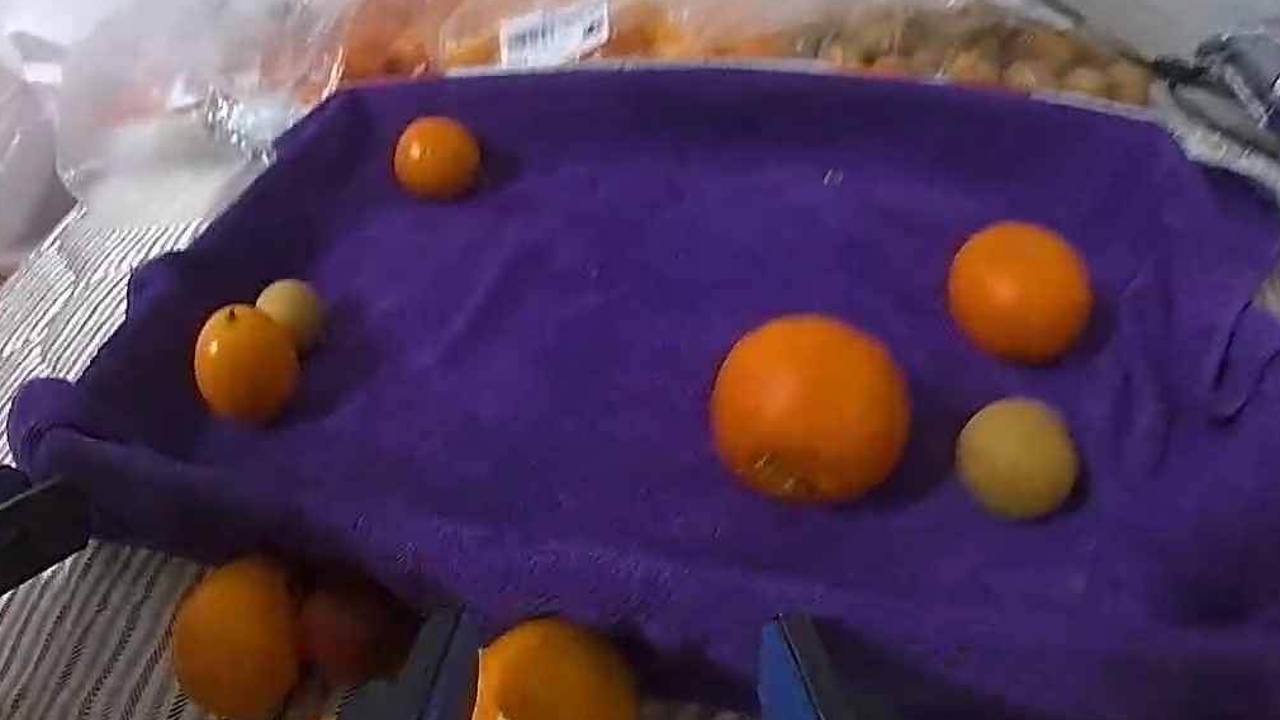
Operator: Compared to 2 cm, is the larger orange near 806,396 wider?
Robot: Yes.
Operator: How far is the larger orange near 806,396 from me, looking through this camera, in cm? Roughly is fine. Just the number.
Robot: 15
